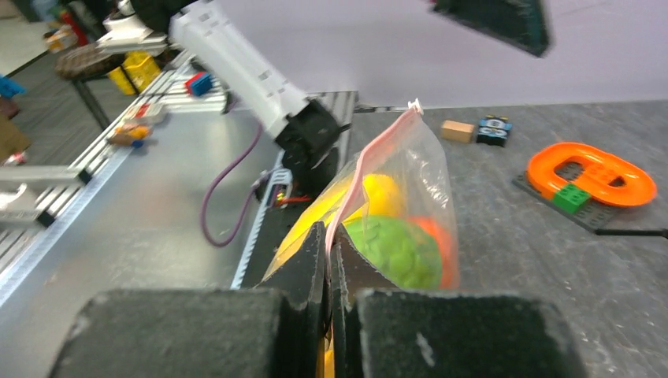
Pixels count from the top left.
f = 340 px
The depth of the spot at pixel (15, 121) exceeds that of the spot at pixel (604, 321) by 226.2cm.
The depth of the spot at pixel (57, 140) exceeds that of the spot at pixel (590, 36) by 171.2cm.
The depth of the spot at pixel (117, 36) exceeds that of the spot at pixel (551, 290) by 73.2cm.
